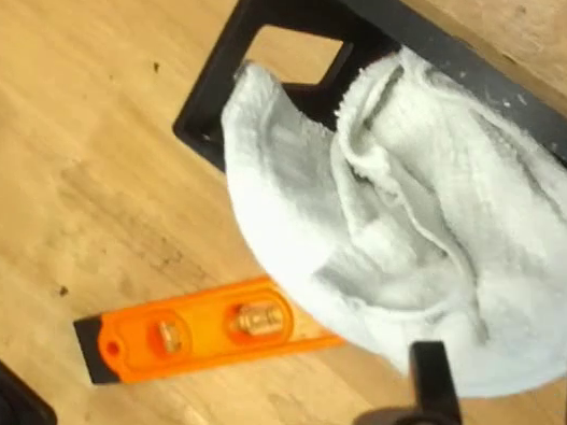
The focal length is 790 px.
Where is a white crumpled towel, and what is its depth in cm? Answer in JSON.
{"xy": [429, 207], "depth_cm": 25.7}
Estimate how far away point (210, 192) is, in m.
0.417
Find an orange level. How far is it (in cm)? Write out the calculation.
Position in the image: (194, 330)
Endpoints: (201, 290), (215, 368)
Apparent size = √((215 − 201)² + (368 − 290)²) = 79 px
Physical size ≈ 4.2 cm
Distance = focal length × physical size ÷ apparent size = 790 × 4.2 ÷ 79 = 42.0 cm
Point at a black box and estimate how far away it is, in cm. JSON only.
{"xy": [462, 73], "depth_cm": 23.3}
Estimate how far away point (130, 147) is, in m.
0.425
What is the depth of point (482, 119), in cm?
26.0
